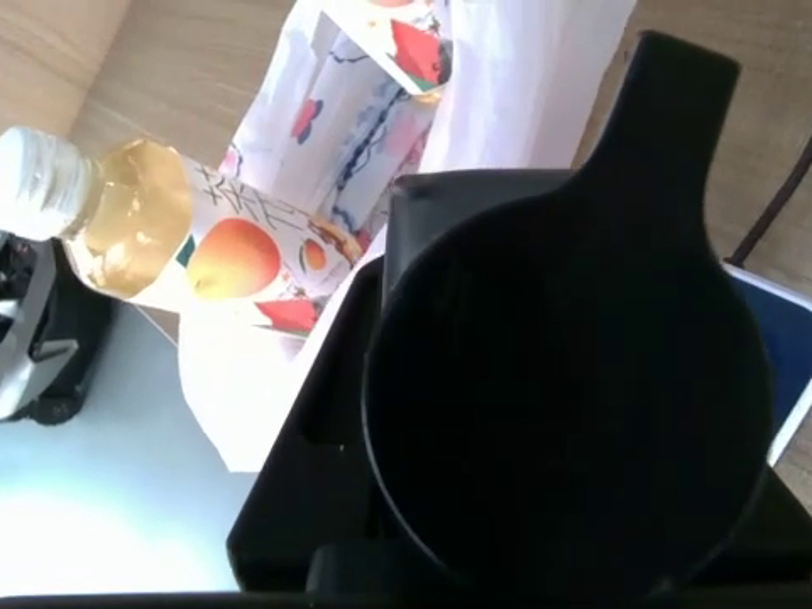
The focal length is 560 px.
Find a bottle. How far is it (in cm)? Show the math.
Pixel: (181, 239)
Edges: (130, 300), (193, 163)
Span in the image = √((193 − 130)² + (300 − 163)²) = 151 px
True span ≈ 6.5 cm
Distance from the camera = focal length × true span / span in the image = 560 × 6.5 / 151 = 24.1 cm
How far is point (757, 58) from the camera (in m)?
0.250
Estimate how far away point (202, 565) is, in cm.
125.8
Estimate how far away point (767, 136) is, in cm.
24.1
